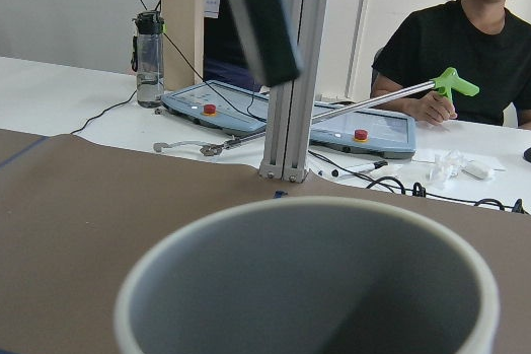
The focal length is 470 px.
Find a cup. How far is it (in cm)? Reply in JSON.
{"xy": [315, 301], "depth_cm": 14.8}
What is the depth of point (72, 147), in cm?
73.8
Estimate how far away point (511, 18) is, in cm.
142.5
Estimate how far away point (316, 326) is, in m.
0.15
